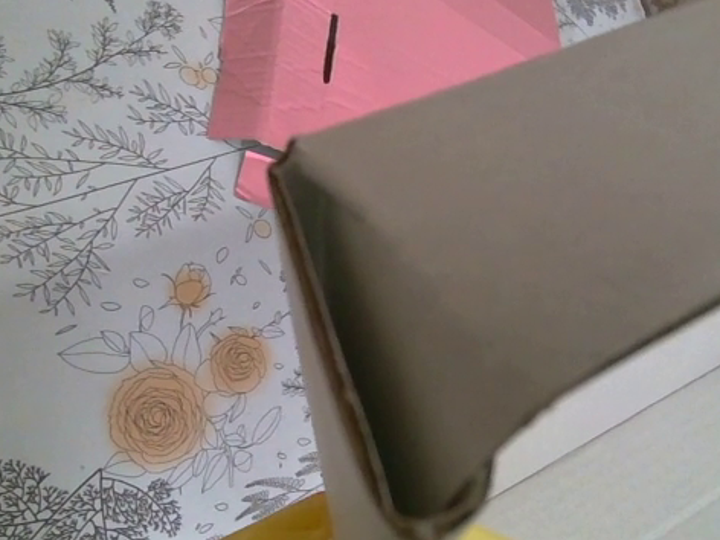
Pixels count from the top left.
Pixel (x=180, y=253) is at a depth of 25.7 centimetres.
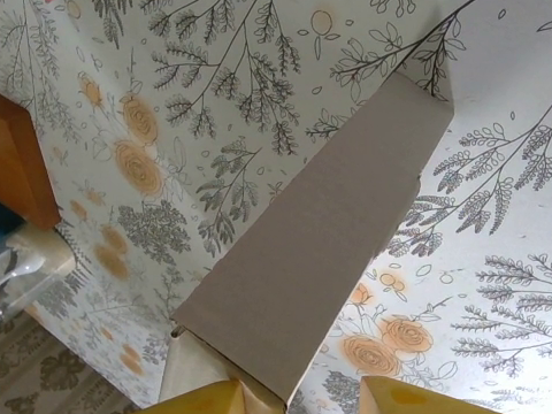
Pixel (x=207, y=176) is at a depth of 26.8 centimetres.
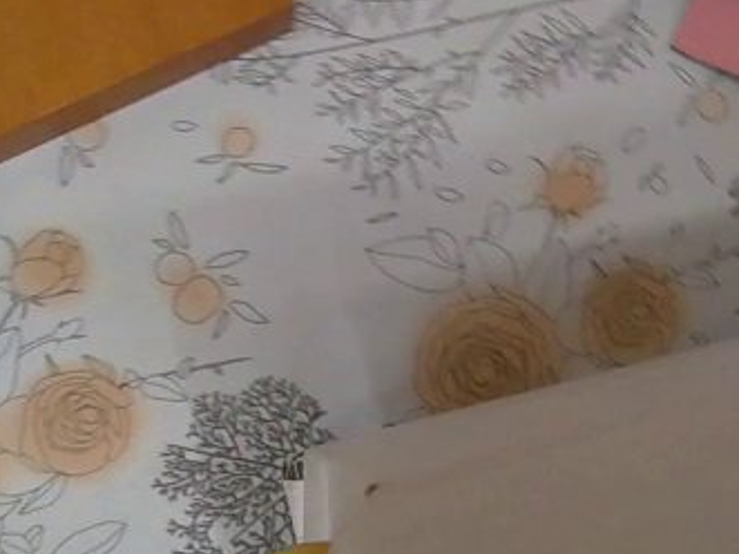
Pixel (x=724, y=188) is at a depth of 24.5 centimetres.
